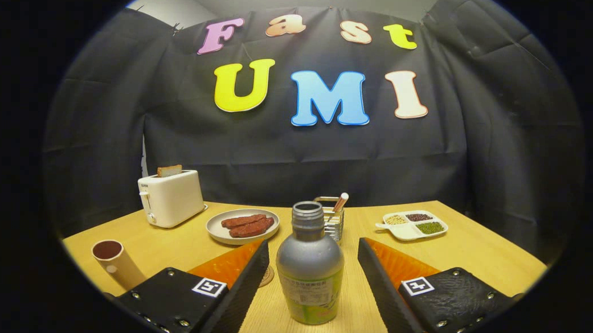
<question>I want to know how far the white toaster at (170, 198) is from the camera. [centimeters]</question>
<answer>43 centimeters.</answer>
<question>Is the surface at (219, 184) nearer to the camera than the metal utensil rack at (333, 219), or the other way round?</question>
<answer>The metal utensil rack at (333, 219).</answer>
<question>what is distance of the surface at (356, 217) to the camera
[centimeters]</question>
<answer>51 centimeters.</answer>
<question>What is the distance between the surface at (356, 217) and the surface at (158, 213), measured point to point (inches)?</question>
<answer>22 inches.</answer>
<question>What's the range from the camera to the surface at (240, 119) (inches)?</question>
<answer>30 inches.</answer>
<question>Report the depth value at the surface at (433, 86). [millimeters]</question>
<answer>615 millimeters.</answer>
